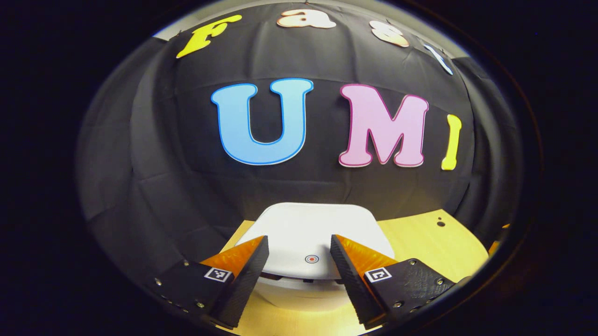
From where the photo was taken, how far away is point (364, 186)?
52.0 cm

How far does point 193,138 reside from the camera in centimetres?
45.8

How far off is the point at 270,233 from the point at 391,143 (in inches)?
19.08

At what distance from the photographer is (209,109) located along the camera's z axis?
0.416 m

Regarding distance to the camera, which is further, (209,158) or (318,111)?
(209,158)

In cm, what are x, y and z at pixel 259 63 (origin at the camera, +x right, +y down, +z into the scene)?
(-13.3, -41.7, 35.6)

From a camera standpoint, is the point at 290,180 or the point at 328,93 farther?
the point at 290,180

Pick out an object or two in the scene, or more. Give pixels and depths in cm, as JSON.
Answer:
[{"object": "lid", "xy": [308, 233], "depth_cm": 20.8}]

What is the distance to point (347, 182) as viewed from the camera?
515mm

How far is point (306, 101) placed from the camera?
1.348 feet

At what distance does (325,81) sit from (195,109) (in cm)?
47.9

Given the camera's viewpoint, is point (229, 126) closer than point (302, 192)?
Yes

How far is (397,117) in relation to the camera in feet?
1.316

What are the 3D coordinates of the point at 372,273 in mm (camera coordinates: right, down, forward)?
(45, 71, 64)

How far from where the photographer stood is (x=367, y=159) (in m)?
0.471

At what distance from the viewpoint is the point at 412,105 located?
374mm

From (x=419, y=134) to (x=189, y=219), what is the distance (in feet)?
3.628

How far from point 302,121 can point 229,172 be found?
0.332 metres
